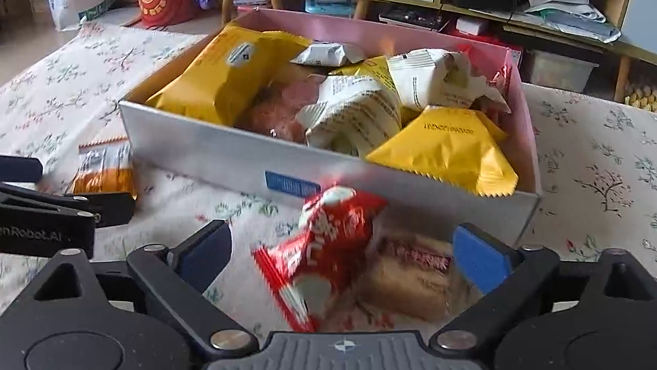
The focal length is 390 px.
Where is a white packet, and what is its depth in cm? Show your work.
Position in the image: (354, 116)
Edge pixels: (296, 116), (400, 116)
Span in pixels = 400 - 296 = 104 px
True span ≈ 5.7 cm
Depth = focal length × true span / span in pixels = 390 × 5.7 / 104 = 21.4 cm
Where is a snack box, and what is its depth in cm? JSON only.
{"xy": [282, 171], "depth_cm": 20.0}
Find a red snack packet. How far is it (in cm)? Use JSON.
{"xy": [308, 270], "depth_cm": 15.4}
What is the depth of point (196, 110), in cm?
21.7
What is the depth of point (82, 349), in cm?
4.4
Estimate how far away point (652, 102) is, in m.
0.98
